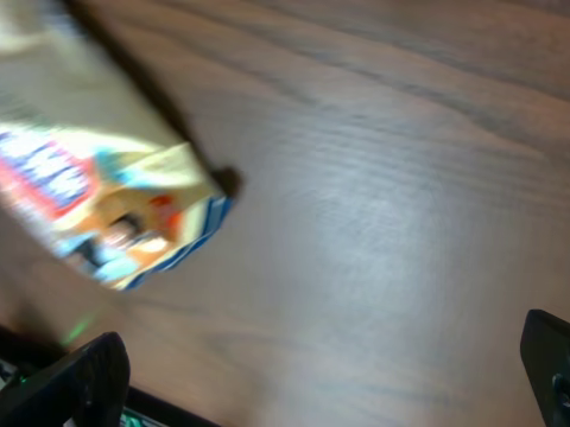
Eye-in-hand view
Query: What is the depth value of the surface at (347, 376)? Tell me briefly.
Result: 28.0 centimeters or so.
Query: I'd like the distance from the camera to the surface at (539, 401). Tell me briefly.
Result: It's roughly 8.1 centimeters from the lens.
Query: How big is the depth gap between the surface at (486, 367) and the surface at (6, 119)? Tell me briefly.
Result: Just about 4.2 centimeters.
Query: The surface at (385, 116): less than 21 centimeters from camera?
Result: Yes.
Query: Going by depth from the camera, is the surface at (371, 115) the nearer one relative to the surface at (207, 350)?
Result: Yes.
